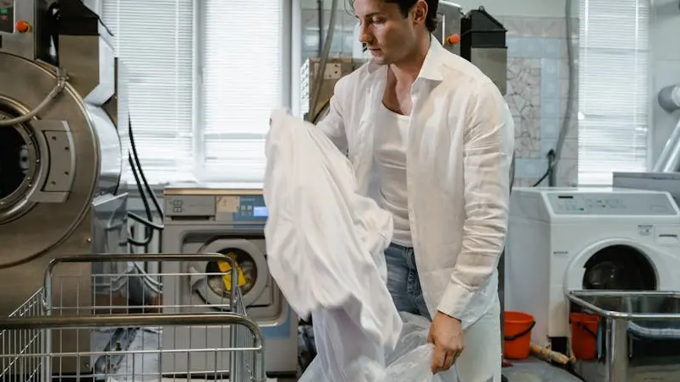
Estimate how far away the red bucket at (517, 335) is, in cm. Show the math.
Edges: (520, 311), (517, 359)
Physical size: about 21.6 cm
Size in the image = sqrt((520 - 517)^2 + (359 - 311)^2) = 48 px
Focal length: about 570 px
Depth = focal length * physical size / size in the image = 570 * 21.6 / 48 = 256.5 cm
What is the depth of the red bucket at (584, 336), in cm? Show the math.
Edges: (584, 312), (584, 360)
Physical size: about 20.3 cm
Size in the image = 360 - 312 = 48 px
Depth = focal length * physical size / size in the image = 570 * 20.3 / 48 = 241.1 cm
